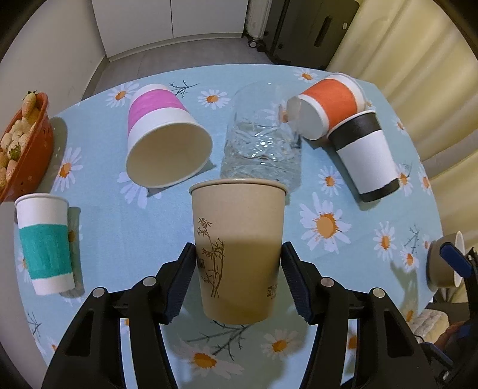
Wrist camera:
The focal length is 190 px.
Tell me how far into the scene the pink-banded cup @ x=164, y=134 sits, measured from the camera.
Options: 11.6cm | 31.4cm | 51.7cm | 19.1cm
11.6cm
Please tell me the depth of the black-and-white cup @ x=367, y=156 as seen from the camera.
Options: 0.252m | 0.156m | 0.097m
0.156m
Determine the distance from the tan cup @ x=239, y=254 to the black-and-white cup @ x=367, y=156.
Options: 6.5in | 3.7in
6.5in
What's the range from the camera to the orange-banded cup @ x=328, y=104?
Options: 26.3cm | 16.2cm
16.2cm
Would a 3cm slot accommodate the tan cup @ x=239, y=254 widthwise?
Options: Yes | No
No
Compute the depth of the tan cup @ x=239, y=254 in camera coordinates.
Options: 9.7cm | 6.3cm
9.7cm
